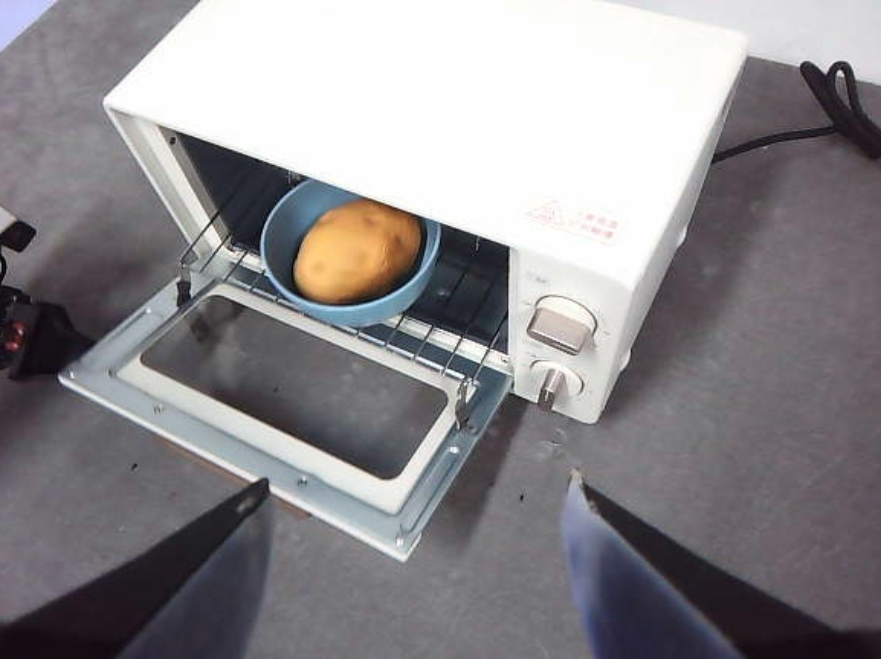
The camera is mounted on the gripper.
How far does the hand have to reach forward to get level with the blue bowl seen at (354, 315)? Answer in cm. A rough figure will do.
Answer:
About 29 cm, forward only.
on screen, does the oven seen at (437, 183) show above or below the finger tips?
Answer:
The oven seen at (437, 183) appears above the finger tips in the shot.
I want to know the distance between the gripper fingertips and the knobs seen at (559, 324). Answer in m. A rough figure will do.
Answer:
0.27 m from the fingertips.
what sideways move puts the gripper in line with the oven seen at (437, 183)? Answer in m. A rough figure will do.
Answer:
0.01 m right.
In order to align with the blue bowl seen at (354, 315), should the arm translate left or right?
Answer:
I'm going with left.
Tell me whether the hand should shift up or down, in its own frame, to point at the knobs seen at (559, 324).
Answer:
Move down.
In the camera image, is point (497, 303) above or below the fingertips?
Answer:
In the camera image, point (497, 303) is above the fingertips.
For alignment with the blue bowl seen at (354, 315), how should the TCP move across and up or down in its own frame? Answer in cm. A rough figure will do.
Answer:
You'd move 4 cm left and 5 cm down.
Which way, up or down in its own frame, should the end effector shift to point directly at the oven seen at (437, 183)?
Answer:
It's up.
